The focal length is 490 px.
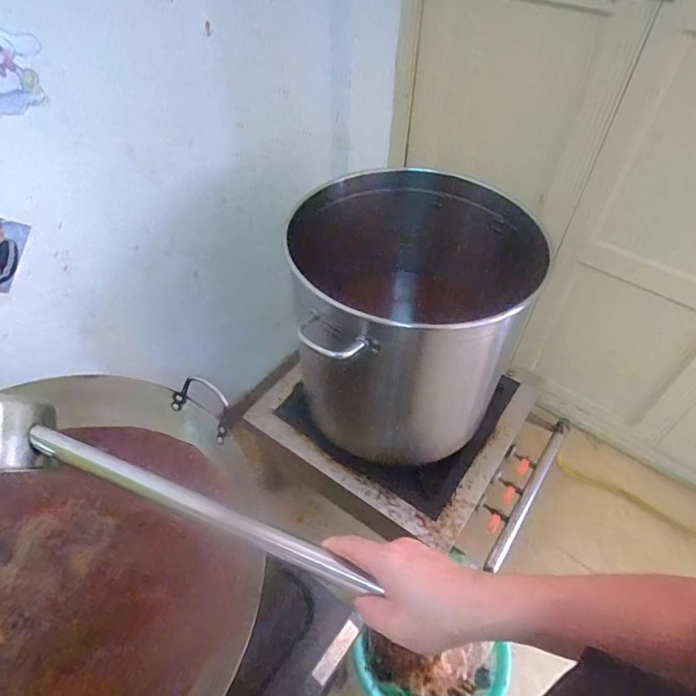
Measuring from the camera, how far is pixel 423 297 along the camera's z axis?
49.32 inches

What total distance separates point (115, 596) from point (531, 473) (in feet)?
2.948

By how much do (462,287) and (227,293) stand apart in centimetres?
60.3

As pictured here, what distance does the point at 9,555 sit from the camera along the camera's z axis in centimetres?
63.2

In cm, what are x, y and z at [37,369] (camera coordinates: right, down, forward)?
(-55.7, 3.9, 87.5)

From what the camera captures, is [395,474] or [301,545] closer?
[301,545]

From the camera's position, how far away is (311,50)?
94.6cm

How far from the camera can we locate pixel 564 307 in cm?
128.8

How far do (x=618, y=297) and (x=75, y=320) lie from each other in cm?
123.2

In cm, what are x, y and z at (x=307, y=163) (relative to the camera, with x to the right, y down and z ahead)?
(-10.4, -47.5, 125.5)

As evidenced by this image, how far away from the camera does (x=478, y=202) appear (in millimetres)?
952

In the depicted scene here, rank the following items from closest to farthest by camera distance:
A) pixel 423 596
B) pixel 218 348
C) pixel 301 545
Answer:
pixel 423 596, pixel 301 545, pixel 218 348

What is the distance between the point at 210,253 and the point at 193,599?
79.6 centimetres

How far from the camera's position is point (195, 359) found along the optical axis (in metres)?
1.336

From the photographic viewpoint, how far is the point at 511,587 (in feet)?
1.208

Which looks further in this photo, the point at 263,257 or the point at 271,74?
the point at 263,257

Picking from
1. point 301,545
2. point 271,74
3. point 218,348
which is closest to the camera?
point 301,545

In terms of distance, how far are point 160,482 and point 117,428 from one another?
0.333m

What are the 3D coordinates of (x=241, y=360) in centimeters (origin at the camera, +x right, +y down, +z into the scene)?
(-30.4, 3.6, 139.6)

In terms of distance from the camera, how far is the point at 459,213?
99.2 cm

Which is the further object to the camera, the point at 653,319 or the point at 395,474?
the point at 653,319

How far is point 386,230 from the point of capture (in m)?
1.086

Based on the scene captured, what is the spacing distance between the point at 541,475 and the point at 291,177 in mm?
989
